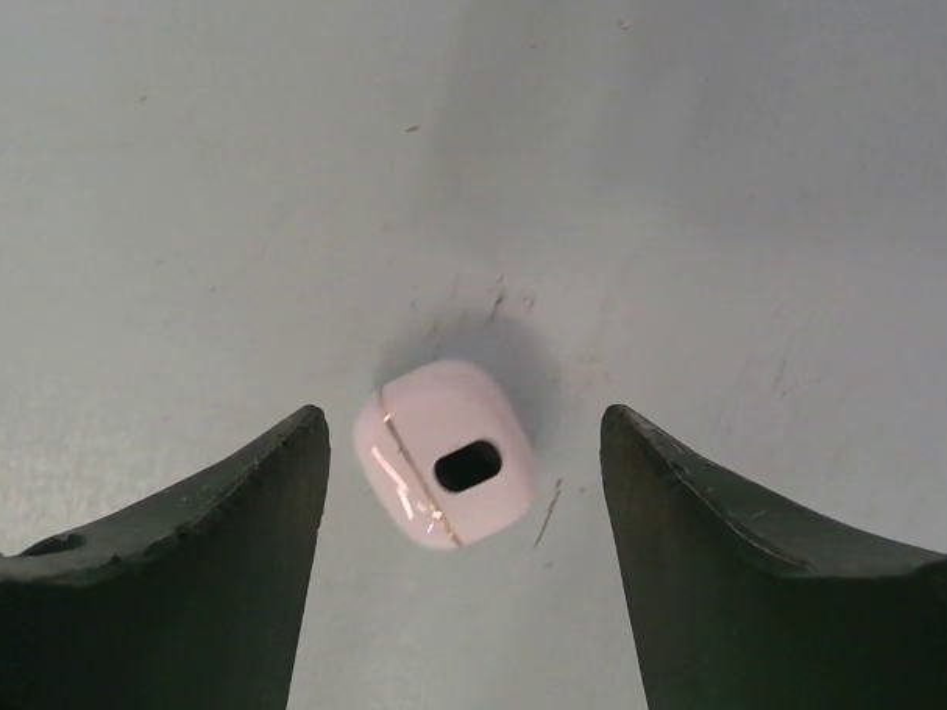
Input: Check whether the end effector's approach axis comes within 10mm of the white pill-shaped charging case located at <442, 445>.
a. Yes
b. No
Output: b
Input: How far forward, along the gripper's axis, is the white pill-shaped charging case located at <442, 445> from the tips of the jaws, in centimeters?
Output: 1.1cm
